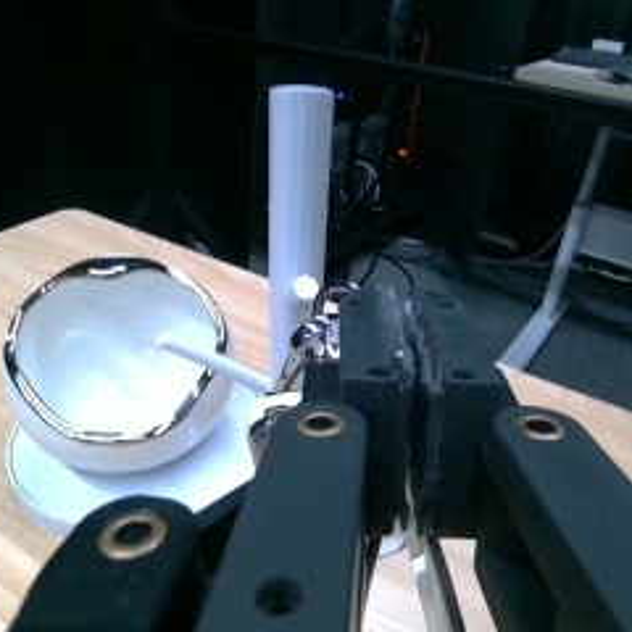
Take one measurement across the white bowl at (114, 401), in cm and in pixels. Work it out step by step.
Actual span: about 12.3 cm
Edges: (117, 256), (117, 470)
Span in the image = 470 - 256 = 214 px
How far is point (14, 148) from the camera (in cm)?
110.4
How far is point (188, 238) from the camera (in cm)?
165.9
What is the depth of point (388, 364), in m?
0.084
